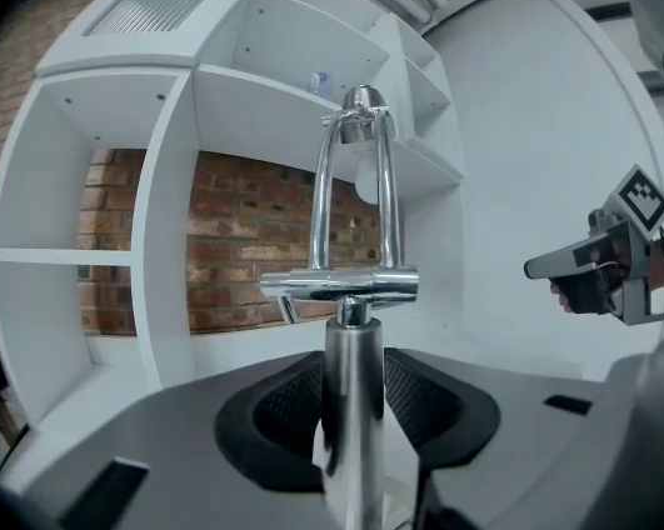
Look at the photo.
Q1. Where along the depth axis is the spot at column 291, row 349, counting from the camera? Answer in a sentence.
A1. From the viewpoint of this photo, the spot at column 291, row 349 is 478 millimetres away.

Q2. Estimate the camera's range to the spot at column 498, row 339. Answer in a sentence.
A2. The estimated depth of the spot at column 498, row 339 from the camera is 395 millimetres.

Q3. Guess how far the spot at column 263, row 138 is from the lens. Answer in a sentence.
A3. The camera is separated from the spot at column 263, row 138 by 332 millimetres.

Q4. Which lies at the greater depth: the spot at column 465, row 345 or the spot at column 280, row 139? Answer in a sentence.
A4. Out of the spot at column 465, row 345 and the spot at column 280, row 139, the one further from the camera is the spot at column 465, row 345.

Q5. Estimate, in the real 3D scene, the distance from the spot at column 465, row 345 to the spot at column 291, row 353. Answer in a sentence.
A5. The direct distance between the spot at column 465, row 345 and the spot at column 291, row 353 works out to 515 millimetres.

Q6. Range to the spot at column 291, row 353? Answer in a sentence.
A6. The distance between the camera and the spot at column 291, row 353 comes out to 477 millimetres.

